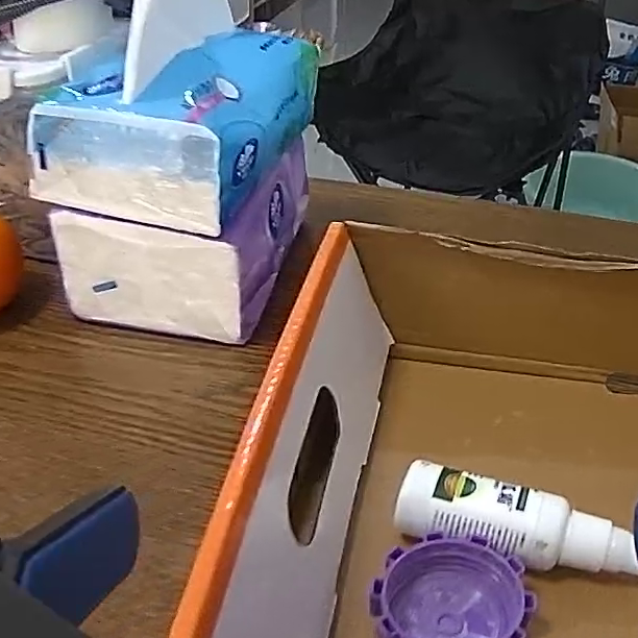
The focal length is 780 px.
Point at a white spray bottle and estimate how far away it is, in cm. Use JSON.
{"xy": [498, 514], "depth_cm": 26.4}
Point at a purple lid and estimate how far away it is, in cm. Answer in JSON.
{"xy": [451, 600], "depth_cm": 25.1}
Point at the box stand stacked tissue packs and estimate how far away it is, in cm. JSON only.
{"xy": [175, 220], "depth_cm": 33.6}
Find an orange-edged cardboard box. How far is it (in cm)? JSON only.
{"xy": [279, 376], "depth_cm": 25.3}
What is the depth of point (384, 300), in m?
0.36
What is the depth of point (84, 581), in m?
0.11
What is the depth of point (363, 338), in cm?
33.7
